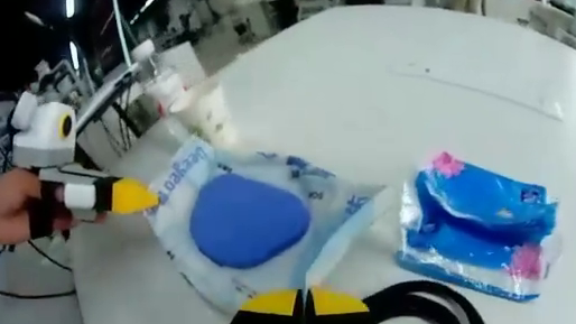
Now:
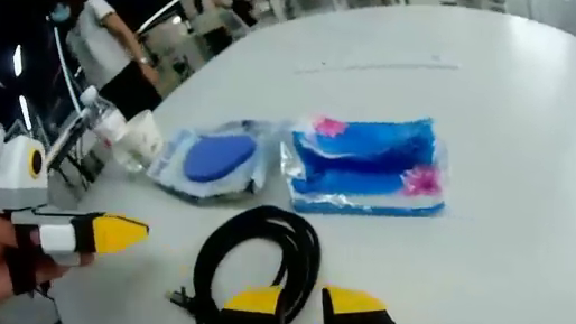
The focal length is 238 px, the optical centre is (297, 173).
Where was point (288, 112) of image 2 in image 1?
[391, 124]
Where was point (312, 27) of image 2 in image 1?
[400, 19]
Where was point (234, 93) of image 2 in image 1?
[318, 78]
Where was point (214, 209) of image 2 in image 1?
hidden
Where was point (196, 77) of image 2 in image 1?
[267, 46]
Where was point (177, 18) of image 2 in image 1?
out of view
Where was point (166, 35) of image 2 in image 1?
out of view
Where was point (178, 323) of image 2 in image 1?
out of view
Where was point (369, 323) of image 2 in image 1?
on the gripper
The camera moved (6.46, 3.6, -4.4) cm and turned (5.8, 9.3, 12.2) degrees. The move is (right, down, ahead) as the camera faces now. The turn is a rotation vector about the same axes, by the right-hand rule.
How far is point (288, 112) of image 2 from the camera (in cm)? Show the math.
Same point in image 1: (391, 124)
Lens distortion: too large to triangulate
Depth by eye: about 31.0 cm
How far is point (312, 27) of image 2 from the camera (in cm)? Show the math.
Same point in image 1: (400, 19)
Lens distortion: too large to triangulate
Depth by eye: about 65.1 cm
